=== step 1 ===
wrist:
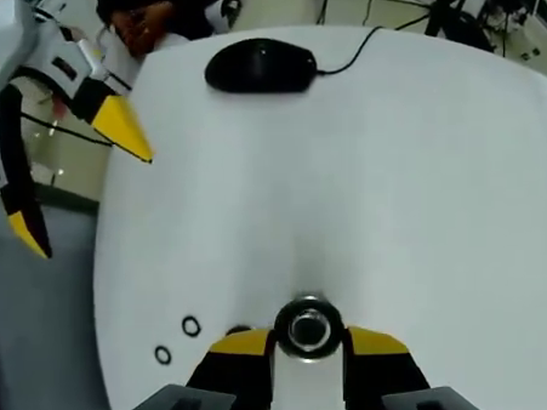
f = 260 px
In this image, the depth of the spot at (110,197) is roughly twenty-four centimetres.
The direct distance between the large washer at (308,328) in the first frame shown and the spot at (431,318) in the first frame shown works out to twelve centimetres.
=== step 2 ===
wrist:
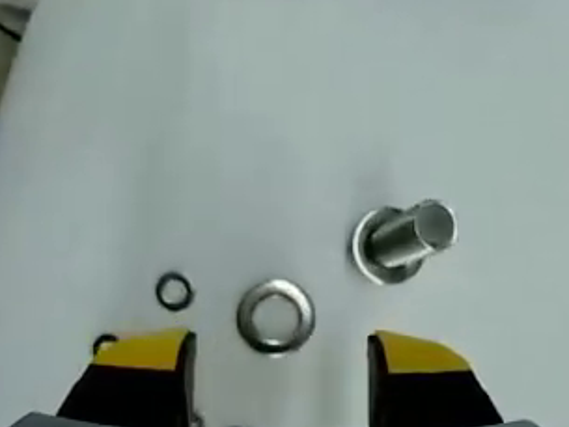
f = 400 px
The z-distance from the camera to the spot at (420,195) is twenty centimetres.
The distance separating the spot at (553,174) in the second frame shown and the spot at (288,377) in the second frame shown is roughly twenty centimetres.
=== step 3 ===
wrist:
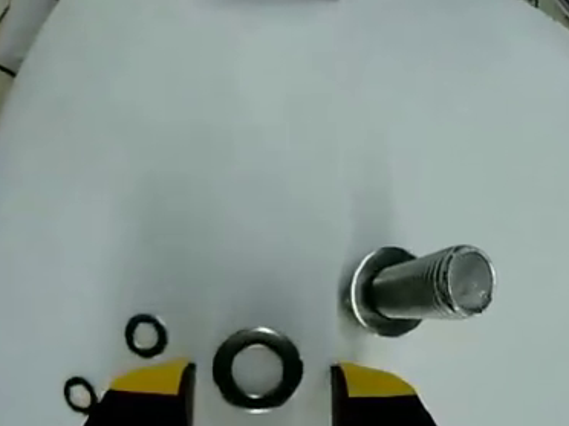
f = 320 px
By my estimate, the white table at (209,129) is fifteen centimetres from the camera.
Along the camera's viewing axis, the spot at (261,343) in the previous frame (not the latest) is eighteen centimetres out.
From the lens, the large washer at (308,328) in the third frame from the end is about twelve centimetres away.
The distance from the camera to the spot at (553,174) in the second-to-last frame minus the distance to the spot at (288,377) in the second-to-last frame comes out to three centimetres.
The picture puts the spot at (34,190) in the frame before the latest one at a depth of nineteen centimetres.
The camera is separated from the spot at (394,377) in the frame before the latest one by eight centimetres.
